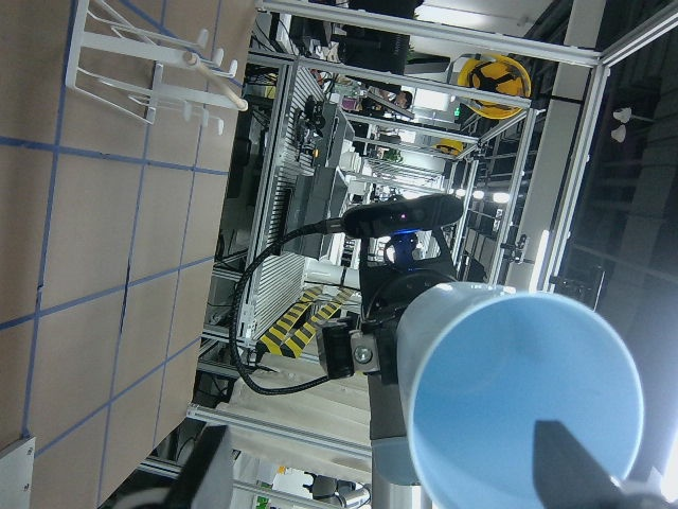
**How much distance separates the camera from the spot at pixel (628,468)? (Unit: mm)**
210

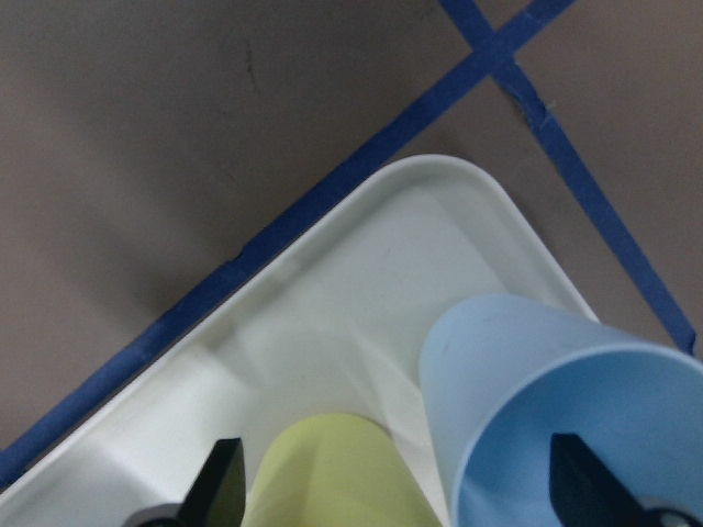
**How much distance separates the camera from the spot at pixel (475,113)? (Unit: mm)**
187

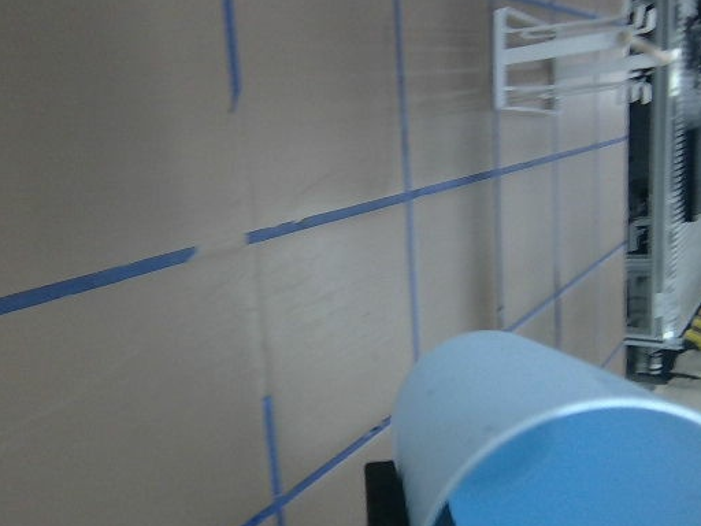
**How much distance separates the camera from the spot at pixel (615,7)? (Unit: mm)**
1331

